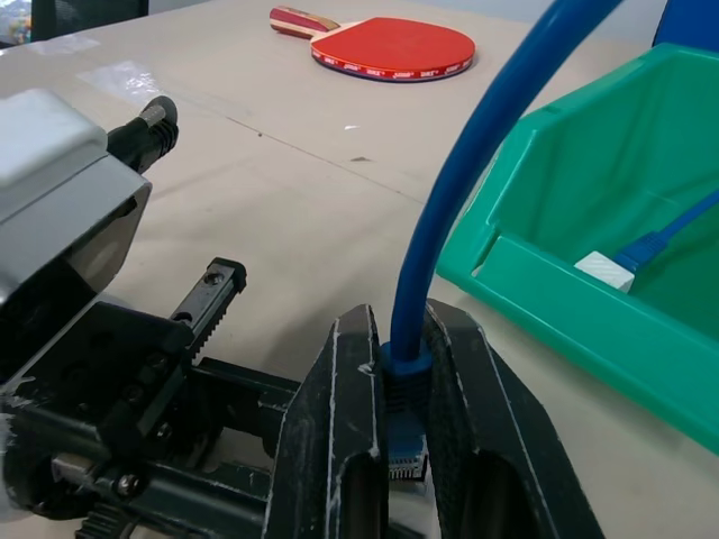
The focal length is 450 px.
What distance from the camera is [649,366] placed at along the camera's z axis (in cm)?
13.3

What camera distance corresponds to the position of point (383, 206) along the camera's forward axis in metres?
0.250

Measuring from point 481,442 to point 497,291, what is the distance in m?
0.101

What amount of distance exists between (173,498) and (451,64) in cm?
40.1

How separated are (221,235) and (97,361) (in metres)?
0.126

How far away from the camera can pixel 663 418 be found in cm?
13.2

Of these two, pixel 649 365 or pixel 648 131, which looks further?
pixel 648 131

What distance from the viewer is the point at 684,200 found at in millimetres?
234

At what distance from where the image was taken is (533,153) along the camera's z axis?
15.8 centimetres

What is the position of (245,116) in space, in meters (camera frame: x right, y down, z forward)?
(-0.084, -0.119, 0.342)

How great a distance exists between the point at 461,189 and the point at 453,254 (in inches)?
3.80

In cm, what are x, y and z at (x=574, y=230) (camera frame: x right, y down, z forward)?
(10.7, -1.9, 21.5)

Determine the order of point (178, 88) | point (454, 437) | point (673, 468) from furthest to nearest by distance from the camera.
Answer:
1. point (178, 88)
2. point (673, 468)
3. point (454, 437)

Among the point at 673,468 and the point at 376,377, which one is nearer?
the point at 376,377

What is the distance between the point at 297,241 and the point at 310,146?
104mm

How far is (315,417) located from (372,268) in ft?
0.488

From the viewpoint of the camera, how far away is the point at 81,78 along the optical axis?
1.329 feet

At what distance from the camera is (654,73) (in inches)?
8.28

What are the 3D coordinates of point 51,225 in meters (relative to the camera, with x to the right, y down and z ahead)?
(-0.057, -0.009, 0.083)

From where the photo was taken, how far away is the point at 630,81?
19.7 cm

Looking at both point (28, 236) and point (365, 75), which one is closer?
point (28, 236)

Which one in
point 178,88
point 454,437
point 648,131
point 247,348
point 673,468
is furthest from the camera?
point 178,88

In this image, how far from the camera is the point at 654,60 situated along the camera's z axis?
212mm
